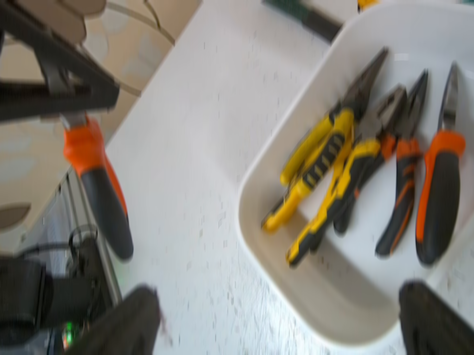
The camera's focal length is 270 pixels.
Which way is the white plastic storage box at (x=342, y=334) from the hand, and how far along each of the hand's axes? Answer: Right 4.7 centimetres, then down 10.4 centimetres, then forward 5.2 centimetres.
